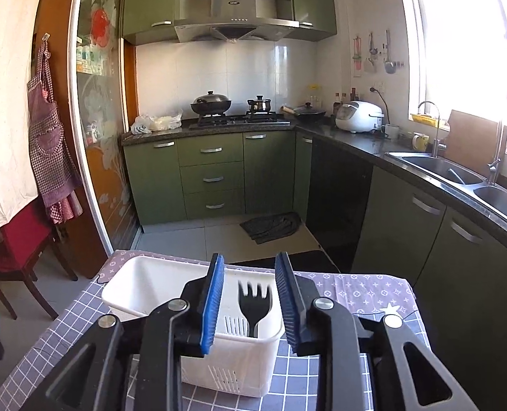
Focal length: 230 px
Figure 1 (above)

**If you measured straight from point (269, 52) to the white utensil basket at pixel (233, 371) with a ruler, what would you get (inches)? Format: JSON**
{"answer_in": 89.9}

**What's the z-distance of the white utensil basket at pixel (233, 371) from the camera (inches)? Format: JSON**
{"answer_in": 6.1}

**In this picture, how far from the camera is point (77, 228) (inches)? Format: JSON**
{"answer_in": 42.4}

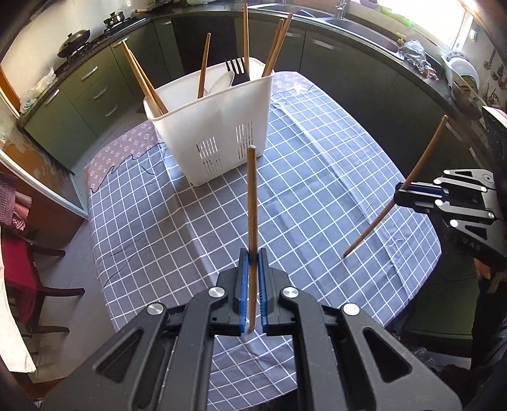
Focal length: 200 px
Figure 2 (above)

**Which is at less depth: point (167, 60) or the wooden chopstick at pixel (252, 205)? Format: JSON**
{"answer": "wooden chopstick at pixel (252, 205)"}

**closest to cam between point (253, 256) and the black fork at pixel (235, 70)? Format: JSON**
{"answer": "point (253, 256)"}

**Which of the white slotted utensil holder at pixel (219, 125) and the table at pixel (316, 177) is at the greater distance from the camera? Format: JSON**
{"answer": "table"}

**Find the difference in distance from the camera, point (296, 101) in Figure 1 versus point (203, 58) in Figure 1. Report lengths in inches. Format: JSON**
{"answer_in": 12.8}

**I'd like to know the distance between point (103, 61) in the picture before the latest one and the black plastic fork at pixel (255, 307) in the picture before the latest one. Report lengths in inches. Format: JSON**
{"answer_in": 64.9}

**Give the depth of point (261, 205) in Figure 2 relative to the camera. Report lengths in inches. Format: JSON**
{"answer_in": 11.5}

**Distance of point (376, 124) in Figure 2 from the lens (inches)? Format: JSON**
{"answer_in": 26.9}

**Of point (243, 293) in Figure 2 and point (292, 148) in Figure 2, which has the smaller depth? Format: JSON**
{"answer": "point (243, 293) in Figure 2"}

